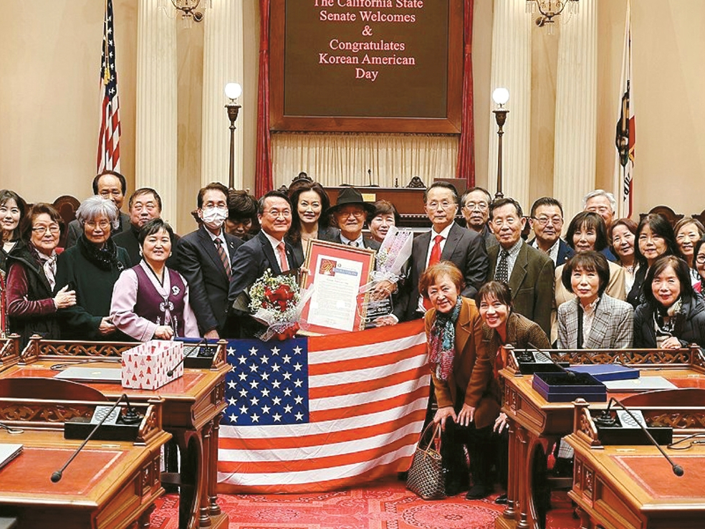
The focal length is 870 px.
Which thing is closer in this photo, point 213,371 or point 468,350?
point 213,371

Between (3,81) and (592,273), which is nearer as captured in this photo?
(592,273)

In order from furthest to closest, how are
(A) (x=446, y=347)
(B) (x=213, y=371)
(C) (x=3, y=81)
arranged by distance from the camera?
(C) (x=3, y=81), (A) (x=446, y=347), (B) (x=213, y=371)

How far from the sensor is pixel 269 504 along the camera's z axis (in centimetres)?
515

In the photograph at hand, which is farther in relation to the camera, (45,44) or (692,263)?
(45,44)

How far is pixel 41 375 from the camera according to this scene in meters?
4.13

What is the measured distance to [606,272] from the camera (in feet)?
15.7

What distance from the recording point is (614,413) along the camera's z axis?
10.0 ft

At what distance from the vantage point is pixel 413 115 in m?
13.6

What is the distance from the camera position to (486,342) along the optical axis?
16.9 feet

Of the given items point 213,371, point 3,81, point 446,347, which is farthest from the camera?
point 3,81

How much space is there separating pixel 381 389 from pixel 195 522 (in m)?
1.63

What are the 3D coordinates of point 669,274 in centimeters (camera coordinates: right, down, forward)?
(171, 5, 469)

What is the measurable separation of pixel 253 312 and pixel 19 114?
919 centimetres

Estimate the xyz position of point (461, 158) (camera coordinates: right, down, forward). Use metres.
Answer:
(1.68, -1.65, 13.53)

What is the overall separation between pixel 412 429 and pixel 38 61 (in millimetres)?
9702

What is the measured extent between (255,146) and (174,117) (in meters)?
1.46

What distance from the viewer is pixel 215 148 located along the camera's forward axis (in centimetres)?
1287

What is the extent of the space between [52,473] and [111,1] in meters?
10.5

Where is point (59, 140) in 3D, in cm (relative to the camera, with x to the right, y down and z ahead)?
(-430, -182, 1289)

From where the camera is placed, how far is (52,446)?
2897 millimetres

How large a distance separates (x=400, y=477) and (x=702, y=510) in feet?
11.1

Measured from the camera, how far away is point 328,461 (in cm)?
536
